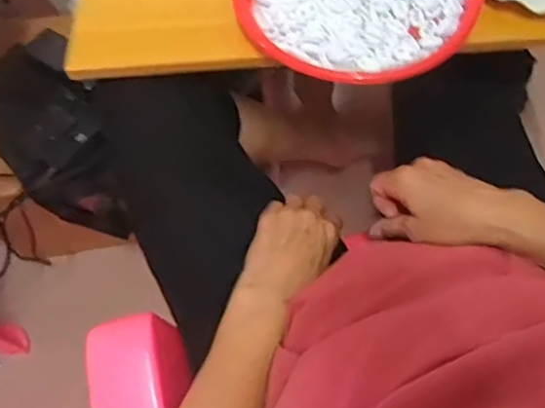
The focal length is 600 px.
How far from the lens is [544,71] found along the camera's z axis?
0.975 metres

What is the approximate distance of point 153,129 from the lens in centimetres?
64.1

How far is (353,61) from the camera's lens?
52.2 cm

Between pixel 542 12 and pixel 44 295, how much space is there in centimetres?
82.8

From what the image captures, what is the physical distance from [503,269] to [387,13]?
263 millimetres

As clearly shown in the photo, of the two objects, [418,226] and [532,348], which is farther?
[418,226]

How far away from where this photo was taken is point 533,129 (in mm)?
1033

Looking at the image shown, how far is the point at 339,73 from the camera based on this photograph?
1.671 feet

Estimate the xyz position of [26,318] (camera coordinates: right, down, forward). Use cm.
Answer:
(-36.8, 16.9, 98.6)

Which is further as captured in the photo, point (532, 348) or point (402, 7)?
point (402, 7)

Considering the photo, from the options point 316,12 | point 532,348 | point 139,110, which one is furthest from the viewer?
point 139,110

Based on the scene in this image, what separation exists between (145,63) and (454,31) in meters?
0.297

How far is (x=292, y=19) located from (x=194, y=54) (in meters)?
0.109

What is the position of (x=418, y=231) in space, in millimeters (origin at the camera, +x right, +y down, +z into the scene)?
(117, 22, 475)

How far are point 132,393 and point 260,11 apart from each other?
335mm

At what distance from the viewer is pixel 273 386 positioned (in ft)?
1.423

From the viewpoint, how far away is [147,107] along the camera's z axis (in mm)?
633

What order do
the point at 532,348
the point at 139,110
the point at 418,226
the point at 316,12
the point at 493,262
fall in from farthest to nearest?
the point at 139,110 > the point at 316,12 > the point at 418,226 > the point at 493,262 > the point at 532,348

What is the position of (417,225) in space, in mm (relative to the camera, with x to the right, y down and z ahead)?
(116, 17, 475)

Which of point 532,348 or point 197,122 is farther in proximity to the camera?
point 197,122

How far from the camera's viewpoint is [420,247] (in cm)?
46.6

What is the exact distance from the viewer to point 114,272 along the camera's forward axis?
102.9cm
